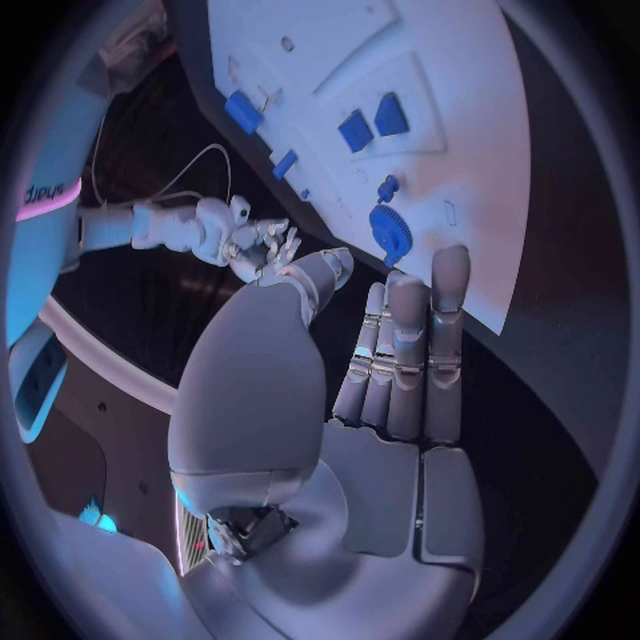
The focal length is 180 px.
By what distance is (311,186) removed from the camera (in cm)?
28.6

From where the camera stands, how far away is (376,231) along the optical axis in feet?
0.67

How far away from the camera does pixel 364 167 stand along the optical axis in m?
0.16

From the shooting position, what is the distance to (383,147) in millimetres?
115

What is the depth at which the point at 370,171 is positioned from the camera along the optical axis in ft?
0.52

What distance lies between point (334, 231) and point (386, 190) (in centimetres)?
29.4

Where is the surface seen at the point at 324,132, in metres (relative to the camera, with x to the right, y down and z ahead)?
(0.002, -0.162, 0.157)

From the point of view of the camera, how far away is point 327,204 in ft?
1.02

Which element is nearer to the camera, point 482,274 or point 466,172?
point 466,172

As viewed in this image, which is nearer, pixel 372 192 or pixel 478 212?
pixel 478 212

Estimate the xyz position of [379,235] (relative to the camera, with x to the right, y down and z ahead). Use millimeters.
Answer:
(68, -82, 204)

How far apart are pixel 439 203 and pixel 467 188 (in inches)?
1.27

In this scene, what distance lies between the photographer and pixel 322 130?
157 mm

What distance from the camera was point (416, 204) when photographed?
14.4 cm

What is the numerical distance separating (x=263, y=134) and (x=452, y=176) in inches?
13.05

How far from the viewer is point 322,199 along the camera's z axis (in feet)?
1.00

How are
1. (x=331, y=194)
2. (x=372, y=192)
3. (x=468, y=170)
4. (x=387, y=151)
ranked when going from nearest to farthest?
1. (x=468, y=170)
2. (x=387, y=151)
3. (x=372, y=192)
4. (x=331, y=194)

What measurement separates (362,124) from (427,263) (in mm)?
148

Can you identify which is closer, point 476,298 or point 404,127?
point 404,127

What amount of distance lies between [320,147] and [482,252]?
0.649ft

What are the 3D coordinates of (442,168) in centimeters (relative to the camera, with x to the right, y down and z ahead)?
(8.3, -8.5, 9.4)

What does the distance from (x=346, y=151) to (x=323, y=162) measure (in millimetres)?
62

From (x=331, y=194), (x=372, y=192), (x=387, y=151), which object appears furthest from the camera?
(x=331, y=194)
